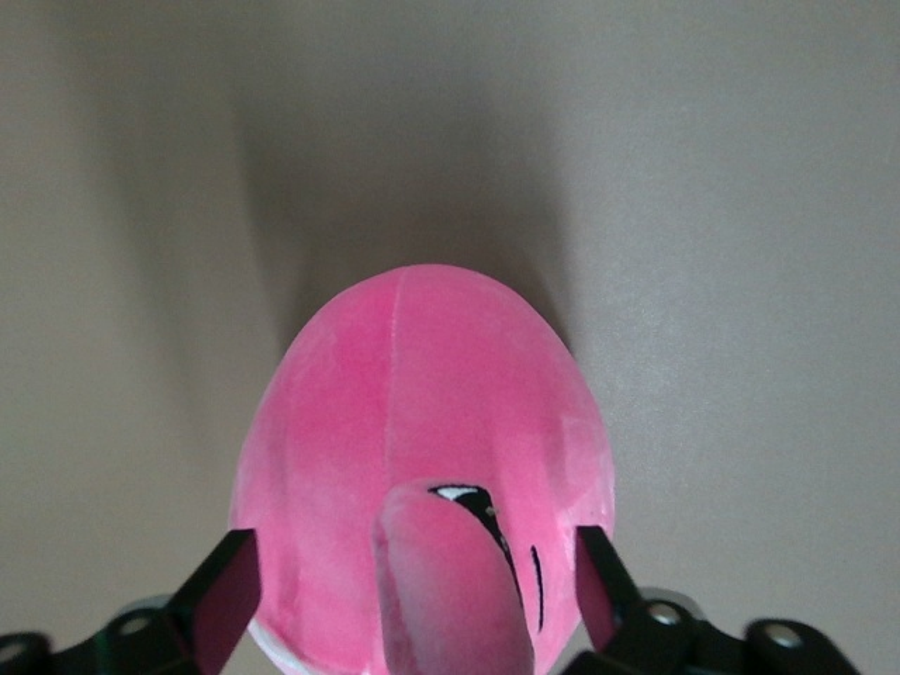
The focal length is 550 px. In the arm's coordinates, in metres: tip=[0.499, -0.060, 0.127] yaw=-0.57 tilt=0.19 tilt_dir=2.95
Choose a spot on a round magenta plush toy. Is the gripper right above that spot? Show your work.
Round magenta plush toy: pixel (426, 460)
Where the gripper would land: (418, 538)
Gap right in the picture ≈ 0.004 m
Gap up in the picture ≈ 0.026 m
Picture right, in the arm's axes = (cos(yaw), sin(yaw)) = (cos(-0.57), sin(-0.57)) = (0.842, -0.540)
Picture up, in the arm's axes = (-sin(yaw), cos(yaw)) = (0.540, 0.842)
Move = gap right × picture right + gap up × picture up = 0.004 × (0.842, -0.540) + 0.026 × (0.540, 0.842) = (0.017, 0.020) m
New position = tip + move = (0.499, -0.060) + (0.017, 0.020) = (0.516, -0.040) m
Distance to move = √(0.017² + 0.020²) = 0.026 m
Lined up (within 0.02 m)? 0.026 ≥ 0.02, so no
